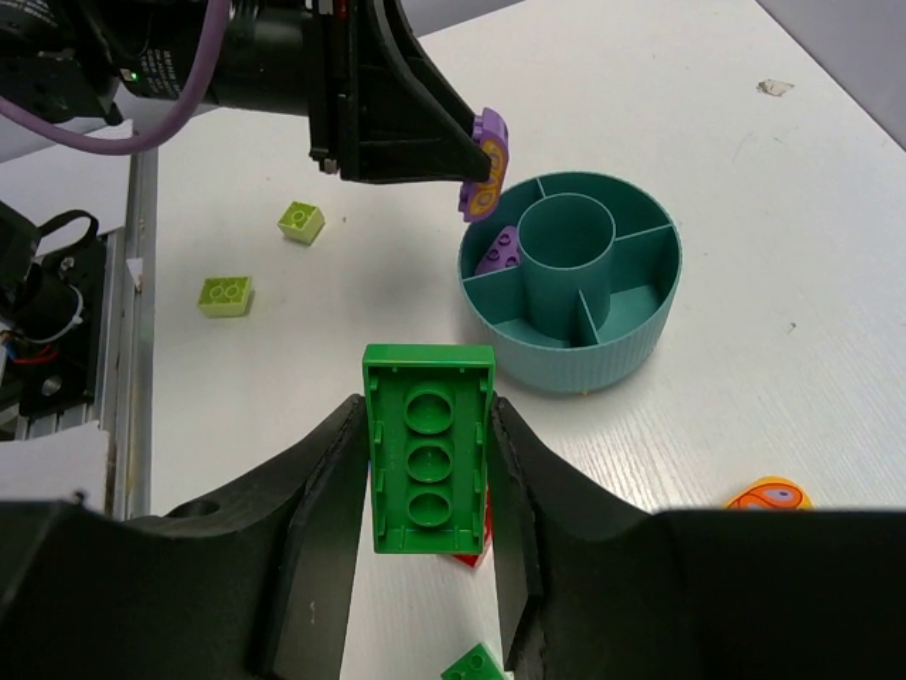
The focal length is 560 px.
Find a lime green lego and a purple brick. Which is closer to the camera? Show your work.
Lime green lego: pixel (224, 296), depth ≈ 51.6 cm
Purple brick: pixel (501, 255), depth ≈ 41.6 cm
Compare the depths: 41.6 < 51.6
Closer to the camera: purple brick
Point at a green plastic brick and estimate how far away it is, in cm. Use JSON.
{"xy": [429, 393], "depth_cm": 13.6}
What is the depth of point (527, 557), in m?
0.074
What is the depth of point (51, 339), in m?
0.527
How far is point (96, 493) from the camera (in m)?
0.459
